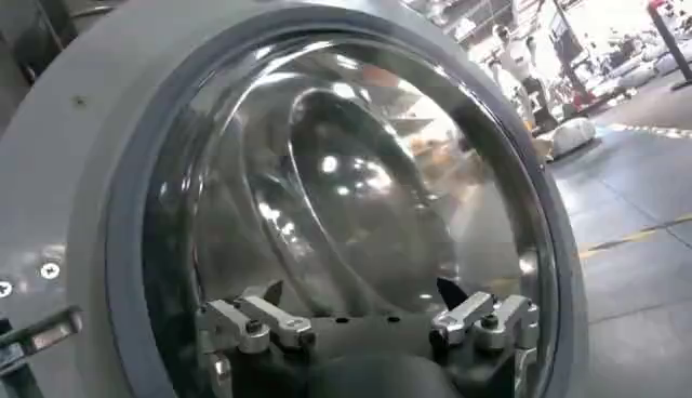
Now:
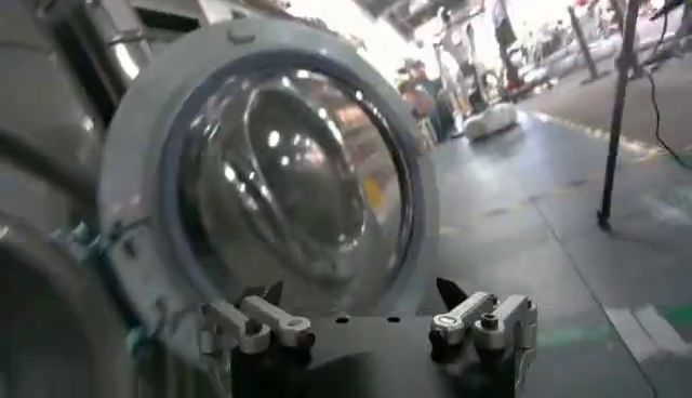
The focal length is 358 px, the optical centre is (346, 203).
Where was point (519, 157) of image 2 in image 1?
[612, 176]
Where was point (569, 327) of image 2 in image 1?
out of view
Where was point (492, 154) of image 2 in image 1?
[573, 176]
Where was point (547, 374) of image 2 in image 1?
out of view
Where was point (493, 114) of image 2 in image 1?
[567, 130]
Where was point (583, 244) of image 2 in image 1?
out of view
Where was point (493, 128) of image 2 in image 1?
[568, 146]
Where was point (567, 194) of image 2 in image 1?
out of view
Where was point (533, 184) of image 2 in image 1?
[649, 207]
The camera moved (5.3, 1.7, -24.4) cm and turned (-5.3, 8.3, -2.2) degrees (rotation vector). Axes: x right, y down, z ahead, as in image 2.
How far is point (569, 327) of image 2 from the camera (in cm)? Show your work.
In image 1: out of view, so can't triangulate
Depth ≈ 83.6 cm
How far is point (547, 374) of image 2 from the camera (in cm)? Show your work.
In image 1: out of view, so can't triangulate
Depth ≈ 74.1 cm
